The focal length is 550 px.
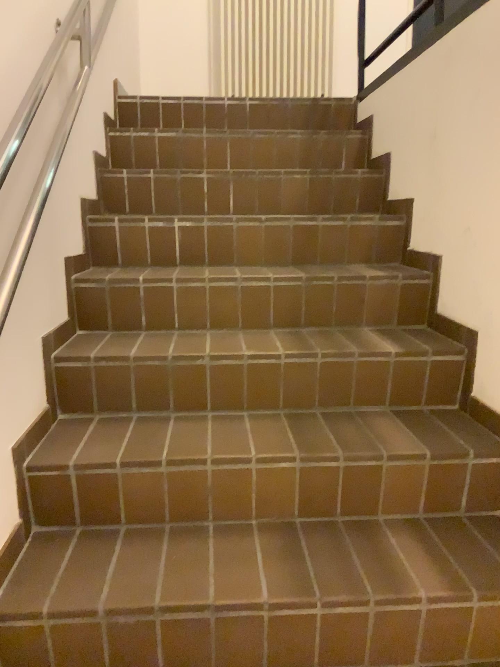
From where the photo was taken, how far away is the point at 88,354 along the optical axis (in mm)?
1554

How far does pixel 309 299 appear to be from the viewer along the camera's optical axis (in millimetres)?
1814

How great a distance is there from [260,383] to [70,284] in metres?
0.66

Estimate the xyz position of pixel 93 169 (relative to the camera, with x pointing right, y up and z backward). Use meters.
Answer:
(-0.62, 0.62, -2.20)

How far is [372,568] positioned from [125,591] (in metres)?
0.51

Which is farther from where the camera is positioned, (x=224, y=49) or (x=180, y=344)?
(x=224, y=49)

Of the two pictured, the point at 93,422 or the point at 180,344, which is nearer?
the point at 93,422

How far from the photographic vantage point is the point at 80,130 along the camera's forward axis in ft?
6.50

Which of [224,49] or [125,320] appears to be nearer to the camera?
[125,320]

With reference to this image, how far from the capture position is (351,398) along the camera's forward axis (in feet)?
5.25

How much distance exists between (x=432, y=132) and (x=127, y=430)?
1.34m

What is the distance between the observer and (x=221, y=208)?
218cm

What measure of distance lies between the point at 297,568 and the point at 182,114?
6.97ft

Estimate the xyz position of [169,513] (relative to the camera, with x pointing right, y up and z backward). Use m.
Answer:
(-0.19, -0.45, -1.34)

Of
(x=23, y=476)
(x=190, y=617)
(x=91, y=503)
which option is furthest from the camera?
(x=91, y=503)

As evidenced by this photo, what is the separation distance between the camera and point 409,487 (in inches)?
53.6

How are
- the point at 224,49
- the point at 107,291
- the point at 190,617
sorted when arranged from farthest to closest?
the point at 224,49 > the point at 107,291 > the point at 190,617

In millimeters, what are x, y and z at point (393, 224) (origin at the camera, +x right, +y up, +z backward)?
(531, 376, -2043)

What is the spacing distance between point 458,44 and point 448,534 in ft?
4.47

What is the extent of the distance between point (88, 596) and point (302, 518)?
0.52 m

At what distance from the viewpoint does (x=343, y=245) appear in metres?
2.05

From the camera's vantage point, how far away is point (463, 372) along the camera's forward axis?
1.60m

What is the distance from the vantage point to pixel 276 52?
369 cm
